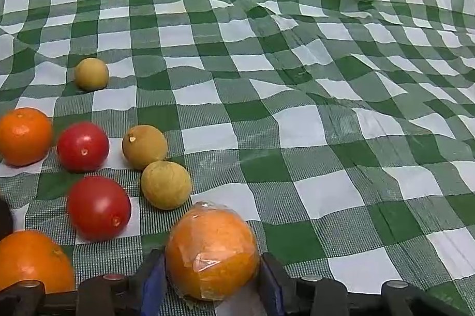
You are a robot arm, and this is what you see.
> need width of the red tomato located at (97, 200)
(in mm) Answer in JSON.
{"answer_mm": 29}
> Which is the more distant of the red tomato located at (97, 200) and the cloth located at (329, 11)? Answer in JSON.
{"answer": "cloth"}
